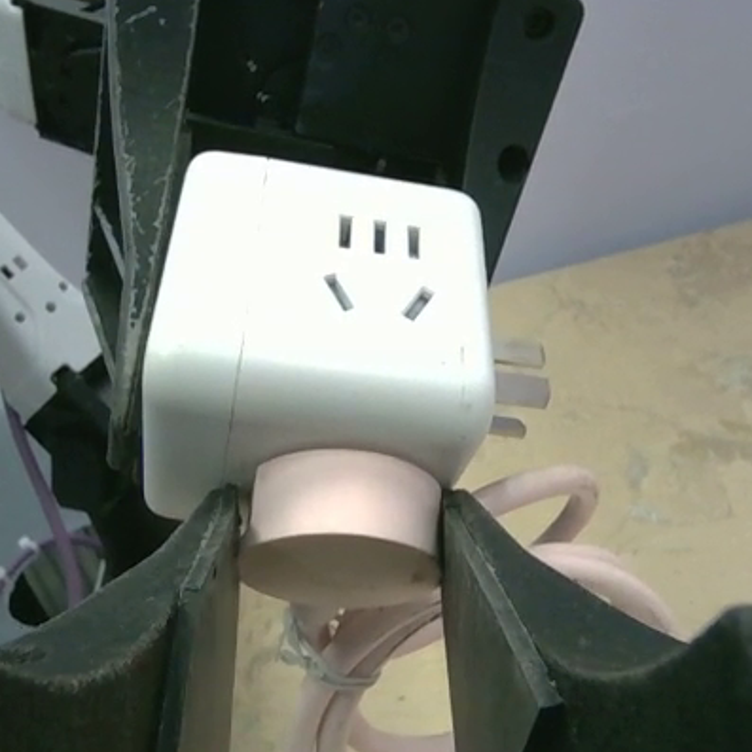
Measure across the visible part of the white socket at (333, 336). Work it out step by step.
Actual size ~ 5.5 cm
Edge pixels: (148, 336), (489, 336)
Apparent size = 489 - 148 = 341 px
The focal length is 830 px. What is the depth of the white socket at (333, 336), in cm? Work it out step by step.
Depth = focal length * actual size / apparent size = 830 * 5.5 / 341 = 13.4 cm
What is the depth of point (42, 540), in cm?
57.7
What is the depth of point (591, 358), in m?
0.62
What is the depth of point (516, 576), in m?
0.10
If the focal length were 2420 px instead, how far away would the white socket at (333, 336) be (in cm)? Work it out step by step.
Depth = focal length * actual size / apparent size = 2420 * 5.5 / 341 = 39.0 cm
